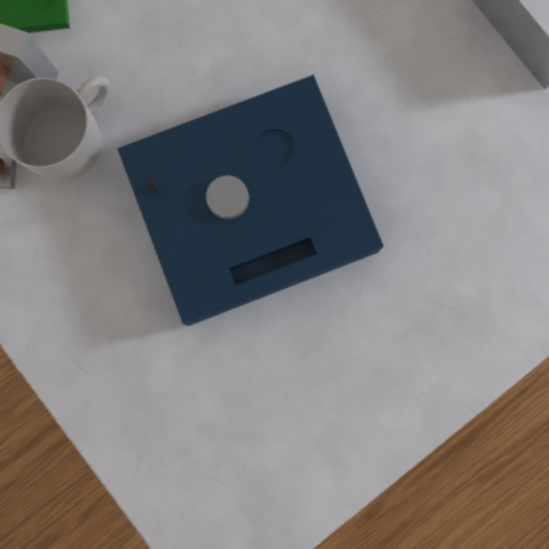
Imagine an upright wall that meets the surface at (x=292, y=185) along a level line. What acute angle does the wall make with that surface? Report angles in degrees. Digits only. 90
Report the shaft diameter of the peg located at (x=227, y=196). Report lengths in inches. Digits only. 1.5
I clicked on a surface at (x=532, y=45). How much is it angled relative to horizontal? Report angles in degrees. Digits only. 90
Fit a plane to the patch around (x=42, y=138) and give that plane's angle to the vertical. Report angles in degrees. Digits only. 90
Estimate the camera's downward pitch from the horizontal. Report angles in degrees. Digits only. 84
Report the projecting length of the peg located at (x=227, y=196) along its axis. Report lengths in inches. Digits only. 0.4
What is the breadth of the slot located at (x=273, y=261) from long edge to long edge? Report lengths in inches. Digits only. 0.6
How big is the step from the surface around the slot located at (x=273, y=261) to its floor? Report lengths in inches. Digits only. 0.8
